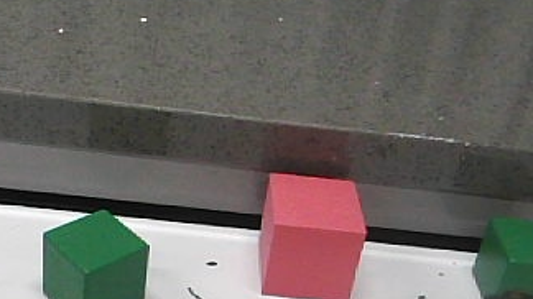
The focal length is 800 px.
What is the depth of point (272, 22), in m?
0.701
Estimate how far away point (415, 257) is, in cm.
59.1
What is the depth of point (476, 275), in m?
0.572
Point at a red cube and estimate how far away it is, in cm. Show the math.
Pixel: (313, 234)
Endpoints: (306, 298), (319, 177)
Size in the image = √((319 - 306)² + (298 - 177)²) = 122 px
Actual size ≈ 8.2 cm
Depth = focal length · actual size / size in the image = 800 · 8.2 / 122 = 53.8 cm
